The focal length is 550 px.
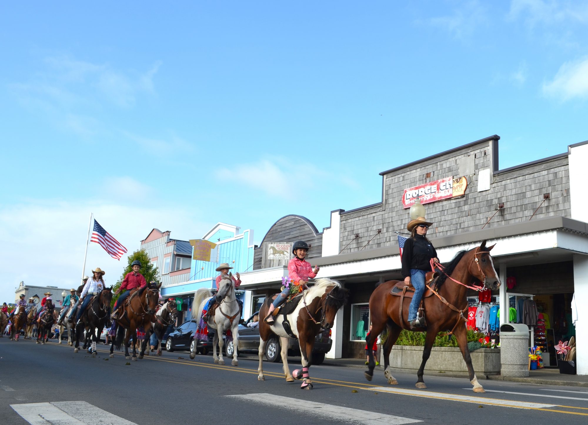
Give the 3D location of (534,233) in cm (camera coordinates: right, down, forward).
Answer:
(702, 62, 1599)

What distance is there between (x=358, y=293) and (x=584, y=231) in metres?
12.0

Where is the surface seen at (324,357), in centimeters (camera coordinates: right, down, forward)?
(126, 596, 2245)

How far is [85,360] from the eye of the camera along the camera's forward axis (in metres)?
14.2

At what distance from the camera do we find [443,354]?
604 inches

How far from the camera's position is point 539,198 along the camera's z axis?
18.8m

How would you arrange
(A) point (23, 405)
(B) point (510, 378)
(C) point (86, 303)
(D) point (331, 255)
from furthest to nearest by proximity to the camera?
1. (D) point (331, 255)
2. (C) point (86, 303)
3. (B) point (510, 378)
4. (A) point (23, 405)

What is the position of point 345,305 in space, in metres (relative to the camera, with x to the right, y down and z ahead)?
(0.81, 1.47, 8.71)

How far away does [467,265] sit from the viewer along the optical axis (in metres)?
9.03

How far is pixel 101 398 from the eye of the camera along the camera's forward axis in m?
7.16

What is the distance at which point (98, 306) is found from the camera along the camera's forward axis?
16.9 metres

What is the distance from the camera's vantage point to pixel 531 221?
16.0 meters

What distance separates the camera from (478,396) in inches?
302

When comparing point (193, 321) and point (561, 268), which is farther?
point (193, 321)

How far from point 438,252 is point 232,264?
843 inches

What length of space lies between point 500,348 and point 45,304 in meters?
20.9

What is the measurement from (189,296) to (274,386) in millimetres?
32789

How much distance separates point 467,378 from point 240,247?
81.6 ft

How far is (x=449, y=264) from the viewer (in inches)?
366

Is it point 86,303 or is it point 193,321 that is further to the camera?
point 193,321

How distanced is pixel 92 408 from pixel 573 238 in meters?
14.3

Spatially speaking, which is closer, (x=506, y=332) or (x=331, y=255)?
(x=506, y=332)

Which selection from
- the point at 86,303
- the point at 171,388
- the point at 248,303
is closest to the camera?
the point at 171,388
